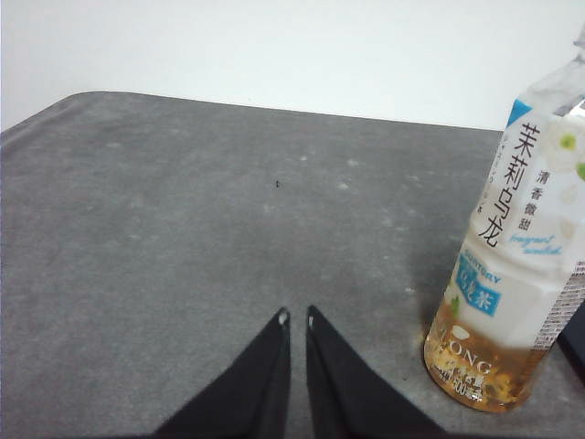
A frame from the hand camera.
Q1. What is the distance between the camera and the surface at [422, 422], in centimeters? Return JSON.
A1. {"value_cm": 6.9}

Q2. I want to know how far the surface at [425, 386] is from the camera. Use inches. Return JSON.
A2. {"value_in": 10.2}

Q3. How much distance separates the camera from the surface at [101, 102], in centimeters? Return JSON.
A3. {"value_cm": 64.3}

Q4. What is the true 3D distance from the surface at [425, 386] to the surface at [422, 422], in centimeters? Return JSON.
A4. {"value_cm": 21.0}

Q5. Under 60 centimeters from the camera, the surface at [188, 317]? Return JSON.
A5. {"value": true}

